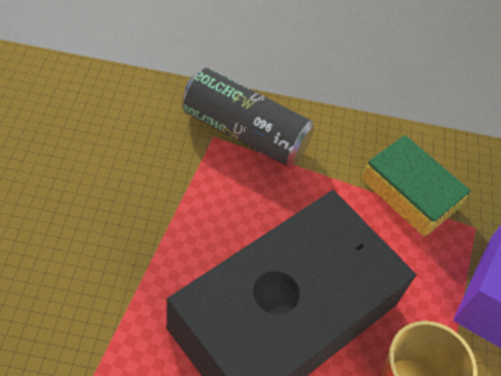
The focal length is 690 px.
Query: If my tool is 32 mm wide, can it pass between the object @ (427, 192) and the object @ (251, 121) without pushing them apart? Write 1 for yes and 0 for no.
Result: 1
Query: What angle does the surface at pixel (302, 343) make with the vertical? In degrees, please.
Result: 90 degrees.
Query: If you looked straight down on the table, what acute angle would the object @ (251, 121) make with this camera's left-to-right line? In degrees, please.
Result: 30 degrees.
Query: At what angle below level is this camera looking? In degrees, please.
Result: 56 degrees.
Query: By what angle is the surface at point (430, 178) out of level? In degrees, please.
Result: 0 degrees.
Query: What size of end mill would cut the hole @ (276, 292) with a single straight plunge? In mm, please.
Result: 39 mm.
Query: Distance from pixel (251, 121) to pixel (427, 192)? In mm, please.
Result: 187 mm.
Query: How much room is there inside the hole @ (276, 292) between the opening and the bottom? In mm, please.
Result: 15 mm.
